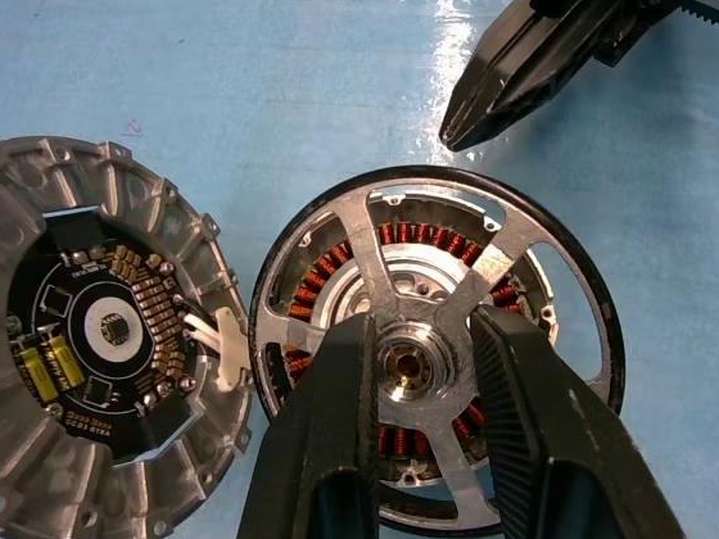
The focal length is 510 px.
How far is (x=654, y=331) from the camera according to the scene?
0.589 ft

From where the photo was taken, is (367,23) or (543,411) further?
(367,23)

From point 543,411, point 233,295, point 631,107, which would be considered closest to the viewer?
point 543,411

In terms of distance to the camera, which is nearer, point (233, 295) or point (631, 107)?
point (233, 295)

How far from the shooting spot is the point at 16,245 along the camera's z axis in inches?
4.05

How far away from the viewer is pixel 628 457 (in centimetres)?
6.2

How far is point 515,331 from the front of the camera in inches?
3.35

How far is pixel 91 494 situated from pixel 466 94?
15.6cm

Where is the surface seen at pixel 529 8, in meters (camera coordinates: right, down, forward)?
(0.057, -0.088, 0.166)

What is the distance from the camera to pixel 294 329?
4.87 inches

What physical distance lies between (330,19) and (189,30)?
74mm

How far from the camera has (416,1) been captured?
9.82 inches

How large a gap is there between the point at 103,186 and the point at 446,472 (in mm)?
104

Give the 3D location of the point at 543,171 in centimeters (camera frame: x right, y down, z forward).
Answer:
(7.7, -4.1, 20.7)

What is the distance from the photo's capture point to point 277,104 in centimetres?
23.6

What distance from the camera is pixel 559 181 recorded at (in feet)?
0.670

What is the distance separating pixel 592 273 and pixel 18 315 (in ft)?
0.377

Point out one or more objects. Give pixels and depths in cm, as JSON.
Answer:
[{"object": "lid", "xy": [93, 344], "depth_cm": 11.6}, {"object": "spoked rotor", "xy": [501, 248], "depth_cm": 10.1}]
